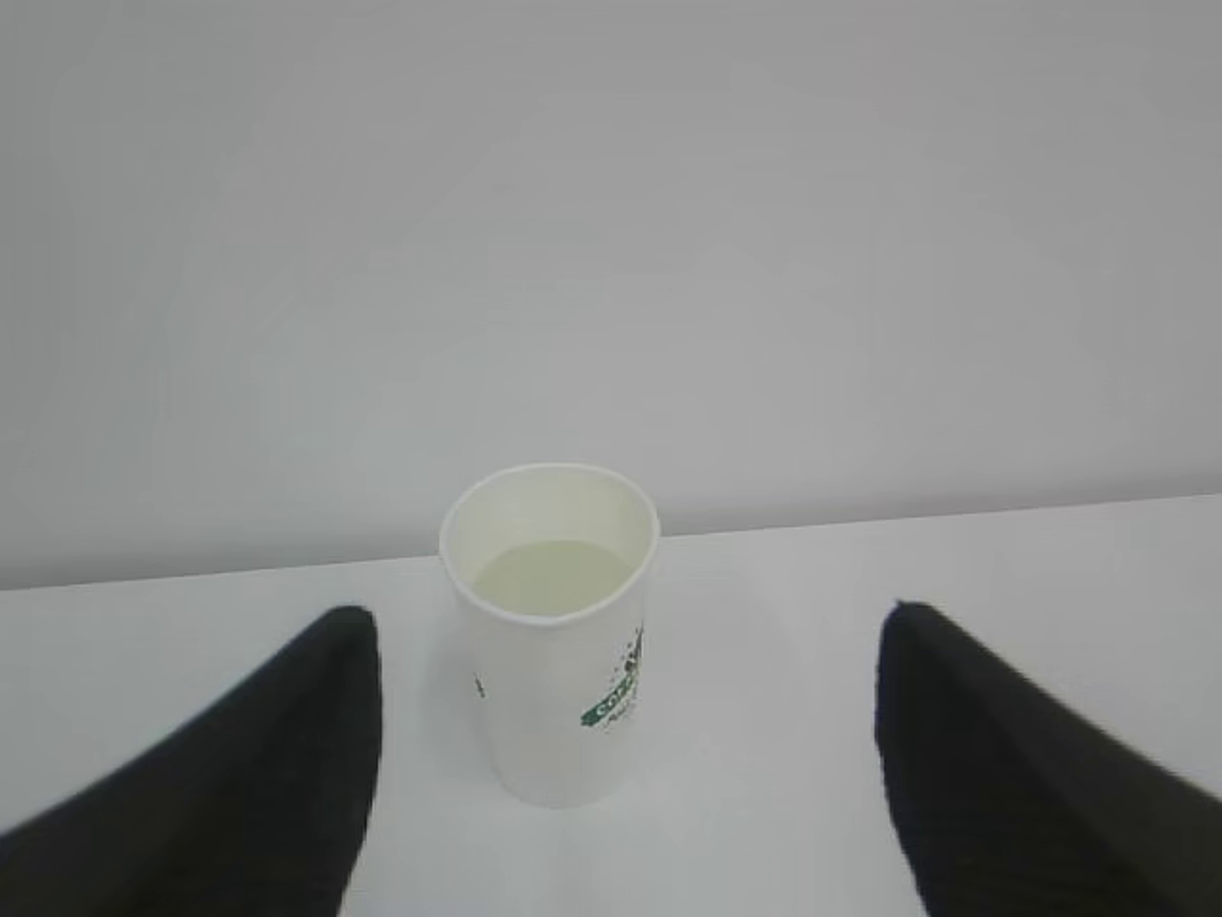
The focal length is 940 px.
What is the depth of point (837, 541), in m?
0.519
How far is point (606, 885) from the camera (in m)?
0.347
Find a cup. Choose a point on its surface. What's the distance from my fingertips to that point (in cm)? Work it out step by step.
Where the fingertips would meet: at (628, 674), depth ≈ 12.0 cm
Cup: at (548, 545), depth ≈ 39.3 cm
Forward = object depth - fingertip depth = 39.3 - 12.0 = 27.3 cm
Right of the fingertips ≈ -2.8 cm
Down from the fingertips ≈ 1.8 cm
Straight-line distance = √(forward² + right² + down²) = √(27.3² + (-2.8)² + 1.8²) = 27.5 cm
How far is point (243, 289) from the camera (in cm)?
43.3
